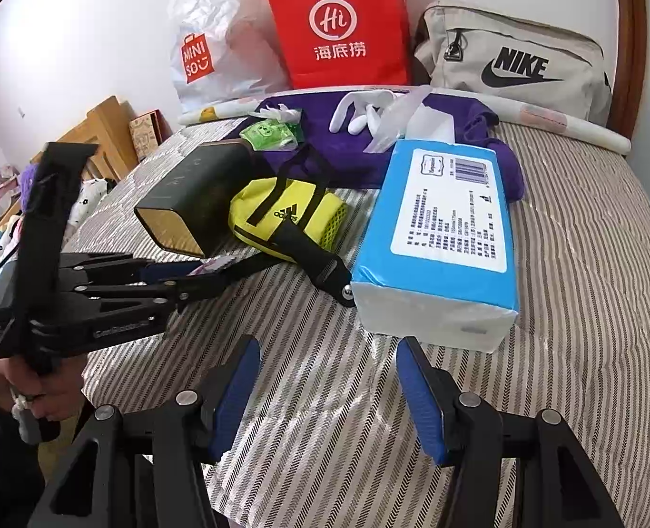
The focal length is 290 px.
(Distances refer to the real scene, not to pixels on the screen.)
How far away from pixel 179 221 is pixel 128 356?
0.424 feet

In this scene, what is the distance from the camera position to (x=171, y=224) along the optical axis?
23.9 centimetres

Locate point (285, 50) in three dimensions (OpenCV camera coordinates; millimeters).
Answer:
(-77, -409, 449)

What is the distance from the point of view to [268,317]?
21.0 cm

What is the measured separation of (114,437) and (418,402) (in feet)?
0.308

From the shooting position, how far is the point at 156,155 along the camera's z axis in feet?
1.639

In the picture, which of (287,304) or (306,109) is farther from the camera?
(306,109)

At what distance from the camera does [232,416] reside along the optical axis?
78 millimetres

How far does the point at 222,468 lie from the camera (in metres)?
0.143

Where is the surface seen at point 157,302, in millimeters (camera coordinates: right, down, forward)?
(-95, 22, 147)

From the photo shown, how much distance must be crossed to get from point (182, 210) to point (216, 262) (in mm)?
57

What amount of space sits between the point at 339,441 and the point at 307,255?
133 millimetres

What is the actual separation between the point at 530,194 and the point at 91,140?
1343 mm

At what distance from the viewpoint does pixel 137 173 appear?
467 mm

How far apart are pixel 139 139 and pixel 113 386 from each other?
3.125 ft

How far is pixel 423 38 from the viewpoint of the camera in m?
0.395

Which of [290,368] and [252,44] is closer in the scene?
[290,368]

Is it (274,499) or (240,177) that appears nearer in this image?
(274,499)

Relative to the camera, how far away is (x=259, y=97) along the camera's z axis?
0.470m

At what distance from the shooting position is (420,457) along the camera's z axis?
132mm

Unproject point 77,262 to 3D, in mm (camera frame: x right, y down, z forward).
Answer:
(-188, -2, 164)

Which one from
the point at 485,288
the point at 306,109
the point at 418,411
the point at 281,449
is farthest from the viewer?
the point at 306,109

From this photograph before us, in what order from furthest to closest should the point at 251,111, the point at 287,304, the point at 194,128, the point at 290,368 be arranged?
the point at 194,128
the point at 251,111
the point at 287,304
the point at 290,368
